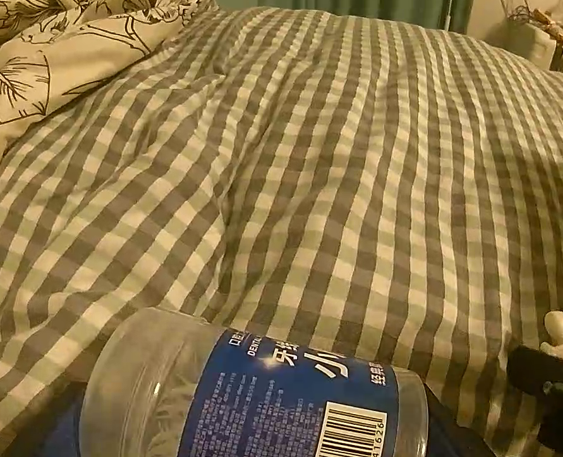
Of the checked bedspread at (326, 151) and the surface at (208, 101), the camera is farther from the surface at (208, 101).
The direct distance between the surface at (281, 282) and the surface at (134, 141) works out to 4.8 in.
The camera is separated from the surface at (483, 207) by 8.8 in.
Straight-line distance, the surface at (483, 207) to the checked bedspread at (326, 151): 4.2 in.
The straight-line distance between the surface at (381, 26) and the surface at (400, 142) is 10.9 in.
